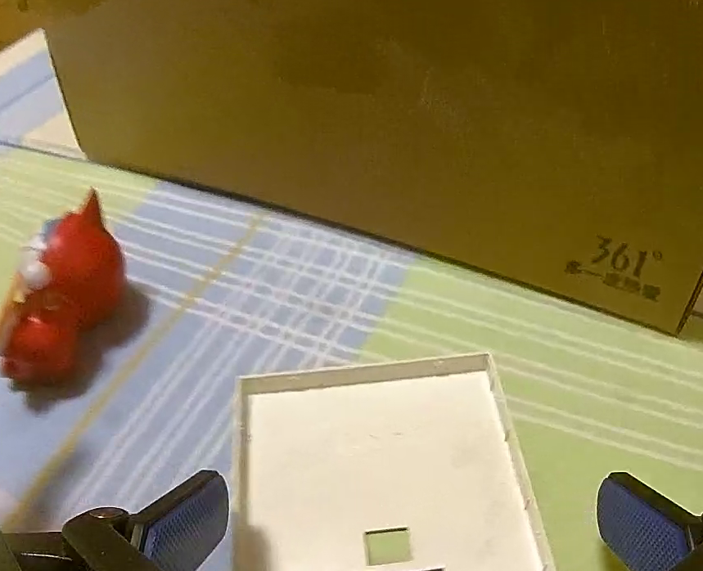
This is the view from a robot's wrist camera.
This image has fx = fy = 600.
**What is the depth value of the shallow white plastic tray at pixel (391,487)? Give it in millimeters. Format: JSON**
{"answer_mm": 174}

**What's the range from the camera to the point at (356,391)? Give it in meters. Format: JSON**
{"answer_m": 0.202}

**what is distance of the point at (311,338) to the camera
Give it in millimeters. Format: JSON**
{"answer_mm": 222}

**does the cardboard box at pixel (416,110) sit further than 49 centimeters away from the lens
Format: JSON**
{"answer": false}

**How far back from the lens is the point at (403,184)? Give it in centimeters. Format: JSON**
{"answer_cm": 23.0}

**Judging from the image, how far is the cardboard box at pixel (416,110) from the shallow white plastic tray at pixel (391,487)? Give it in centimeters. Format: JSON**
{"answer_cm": 12.4}

